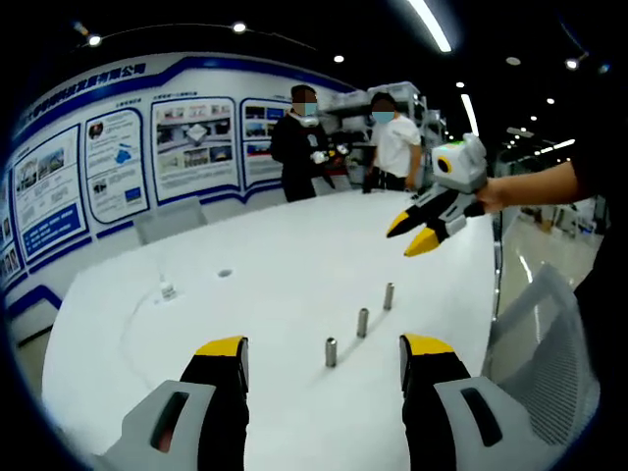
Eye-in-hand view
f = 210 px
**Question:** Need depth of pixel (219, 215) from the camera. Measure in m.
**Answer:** 2.076 meters, roughly.

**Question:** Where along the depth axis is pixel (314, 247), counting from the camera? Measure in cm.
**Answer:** It's about 66.8 centimeters away.

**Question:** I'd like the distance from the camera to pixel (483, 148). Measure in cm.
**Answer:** Depth: 19.6 centimeters.

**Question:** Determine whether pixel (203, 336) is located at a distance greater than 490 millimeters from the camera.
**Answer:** No

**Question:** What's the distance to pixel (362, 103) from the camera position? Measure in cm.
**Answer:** 224.4 centimeters or so.

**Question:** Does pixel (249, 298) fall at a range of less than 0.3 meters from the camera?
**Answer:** No

